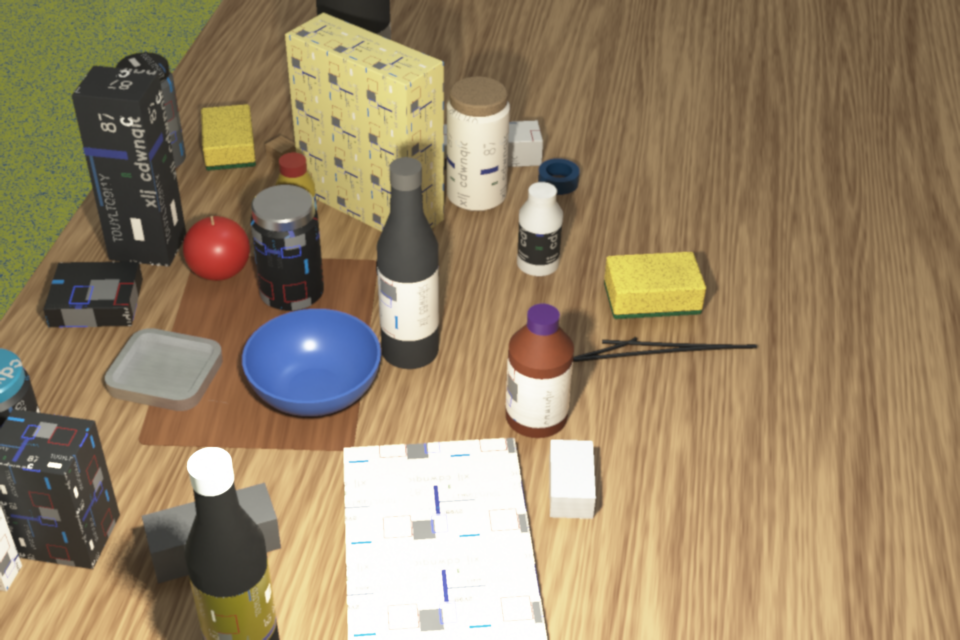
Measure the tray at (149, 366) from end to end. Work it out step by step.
True size ≈ 10.2 cm
Endpoints: (116, 359), (212, 379)
Size in the image = √((212 - 116)² + (379 - 359)²) = 98 px
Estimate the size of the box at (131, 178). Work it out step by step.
True size ≈ 22.3 cm
Endpoints: (112, 67), (146, 263)
Size in the image = √((146 - 112)² + (263 - 67)²) = 199 px
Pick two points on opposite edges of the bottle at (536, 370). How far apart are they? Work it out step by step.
True size ≈ 6.0 cm
Endpoints: (507, 369), (571, 372)
Size in the image = √((571 - 507)² + (372 - 369)²) = 64 px
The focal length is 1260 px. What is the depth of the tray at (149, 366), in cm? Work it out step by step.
Depth = focal length · true size / size in the image = 1260 · 10.2 / 98 = 131.1 cm
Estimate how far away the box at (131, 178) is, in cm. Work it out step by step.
Depth = focal length · true size / size in the image = 1260 · 22.3 / 199 = 141.2 cm
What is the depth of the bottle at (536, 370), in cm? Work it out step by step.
Depth = focal length · true size / size in the image = 1260 · 6.0 / 64 = 118.1 cm
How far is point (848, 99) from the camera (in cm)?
170.0
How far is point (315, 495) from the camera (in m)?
1.17
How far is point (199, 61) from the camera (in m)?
1.74
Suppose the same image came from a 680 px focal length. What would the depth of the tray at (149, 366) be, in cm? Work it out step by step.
Depth = focal length · true size / size in the image = 680 · 10.2 / 98 = 70.8 cm
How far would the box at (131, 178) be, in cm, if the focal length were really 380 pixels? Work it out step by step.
Depth = focal length · true size / size in the image = 380 · 22.3 / 199 = 42.6 cm
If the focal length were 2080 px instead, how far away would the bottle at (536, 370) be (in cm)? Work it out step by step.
Depth = focal length · true size / size in the image = 2080 · 6.0 / 64 = 195.0 cm
